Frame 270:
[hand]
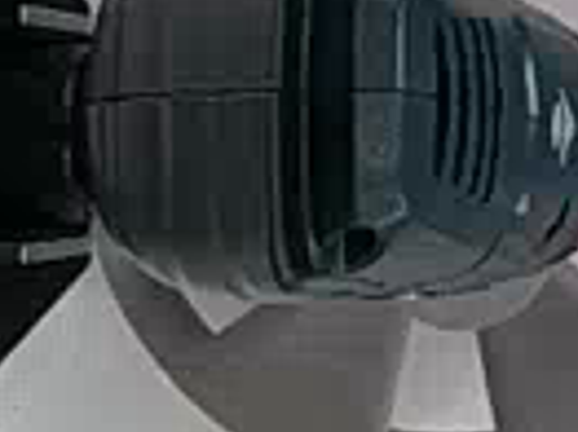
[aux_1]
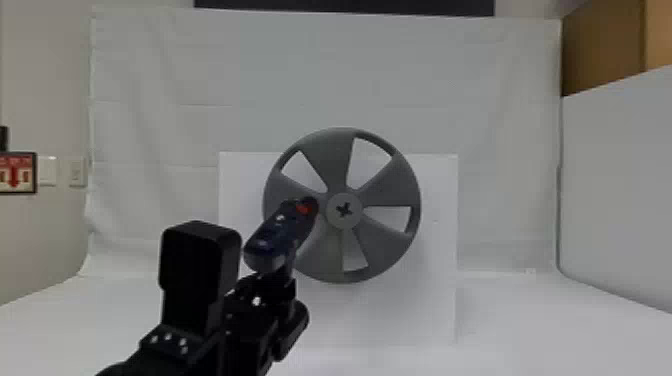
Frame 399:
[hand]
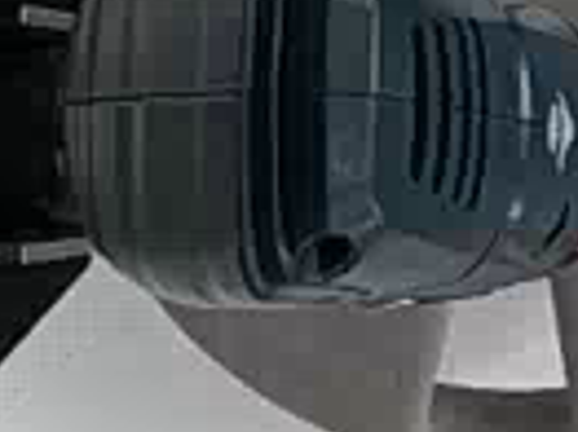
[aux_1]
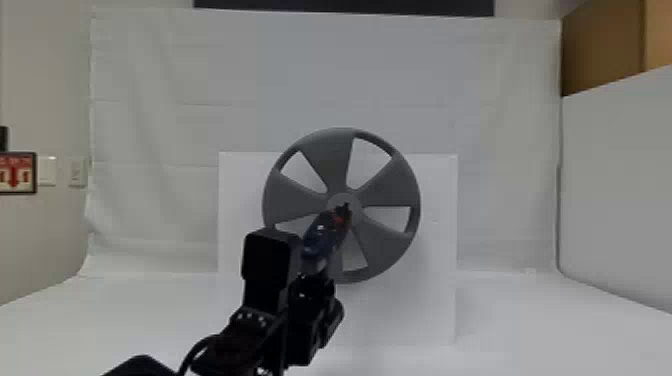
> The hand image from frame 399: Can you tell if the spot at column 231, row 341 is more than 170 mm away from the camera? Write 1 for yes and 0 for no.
1
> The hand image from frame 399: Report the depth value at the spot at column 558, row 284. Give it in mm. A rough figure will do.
305 mm
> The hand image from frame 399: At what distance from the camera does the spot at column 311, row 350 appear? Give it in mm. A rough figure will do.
333 mm
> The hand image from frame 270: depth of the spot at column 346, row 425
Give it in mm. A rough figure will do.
413 mm
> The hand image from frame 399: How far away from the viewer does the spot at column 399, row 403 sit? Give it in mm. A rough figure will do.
332 mm
